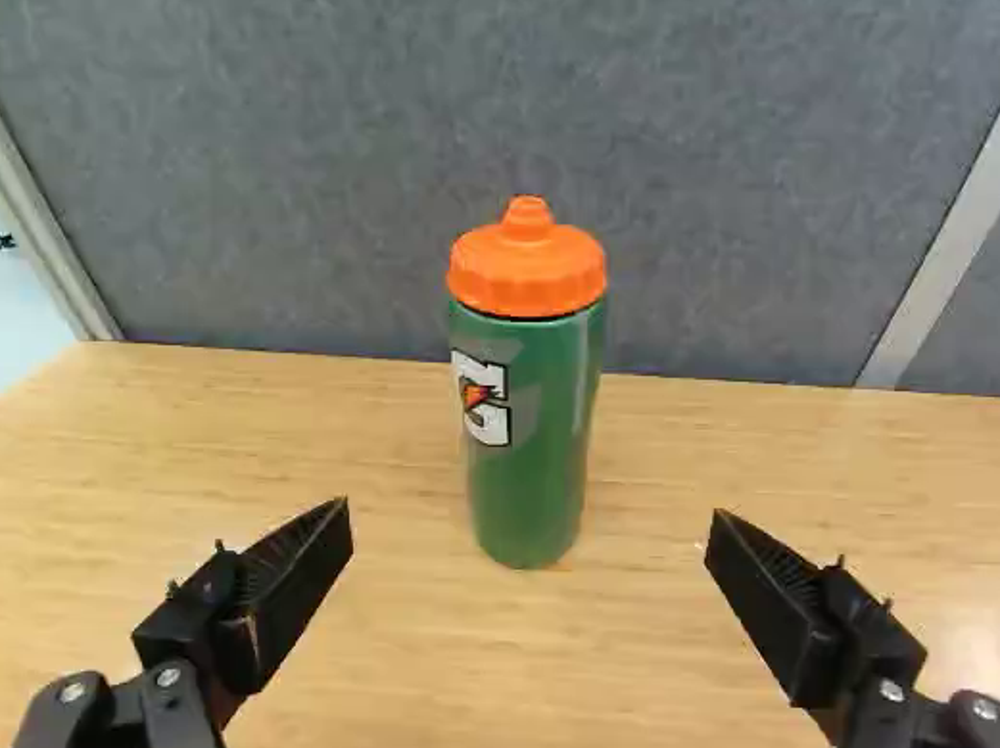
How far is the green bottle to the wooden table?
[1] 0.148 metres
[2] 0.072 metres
1
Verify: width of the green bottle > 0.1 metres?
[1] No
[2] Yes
1
